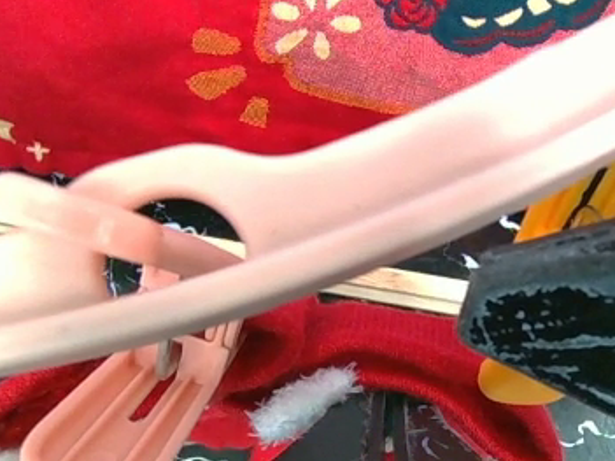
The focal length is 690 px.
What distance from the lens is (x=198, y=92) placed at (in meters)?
0.369

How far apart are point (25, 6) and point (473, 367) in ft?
1.047

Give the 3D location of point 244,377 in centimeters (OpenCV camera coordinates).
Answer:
(-1.1, 2.6, 12.2)

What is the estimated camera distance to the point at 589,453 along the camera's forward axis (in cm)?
38.0

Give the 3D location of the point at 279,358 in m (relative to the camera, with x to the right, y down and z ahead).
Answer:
(-0.005, 0.022, 0.117)

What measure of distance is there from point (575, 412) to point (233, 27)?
11.39 inches

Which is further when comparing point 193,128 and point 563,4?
point 193,128

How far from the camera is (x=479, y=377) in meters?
0.106

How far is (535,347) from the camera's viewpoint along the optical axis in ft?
0.237

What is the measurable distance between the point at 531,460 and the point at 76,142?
33.5cm

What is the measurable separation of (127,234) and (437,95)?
0.303 m

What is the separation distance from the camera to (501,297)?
0.069 metres

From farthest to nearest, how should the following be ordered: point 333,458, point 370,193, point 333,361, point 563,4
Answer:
point 563,4
point 333,361
point 333,458
point 370,193

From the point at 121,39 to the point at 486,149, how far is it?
0.328 meters

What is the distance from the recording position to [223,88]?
1.203 ft

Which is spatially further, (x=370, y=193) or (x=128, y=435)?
(x=128, y=435)

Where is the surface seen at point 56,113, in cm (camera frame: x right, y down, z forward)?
(-12.7, -5.9, 37.7)

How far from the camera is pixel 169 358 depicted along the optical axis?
11.7cm

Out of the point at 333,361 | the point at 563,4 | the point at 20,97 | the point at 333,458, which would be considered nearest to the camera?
the point at 333,458

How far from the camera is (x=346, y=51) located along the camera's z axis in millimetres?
349

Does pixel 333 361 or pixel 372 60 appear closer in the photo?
pixel 333 361

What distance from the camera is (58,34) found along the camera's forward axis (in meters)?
0.357

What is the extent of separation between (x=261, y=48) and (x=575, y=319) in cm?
30.6
